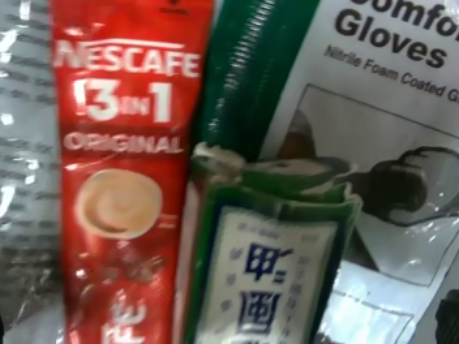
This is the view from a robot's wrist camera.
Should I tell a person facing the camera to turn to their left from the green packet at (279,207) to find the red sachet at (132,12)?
No
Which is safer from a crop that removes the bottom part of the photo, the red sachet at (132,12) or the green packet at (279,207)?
The red sachet
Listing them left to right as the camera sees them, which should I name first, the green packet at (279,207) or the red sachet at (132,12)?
The red sachet
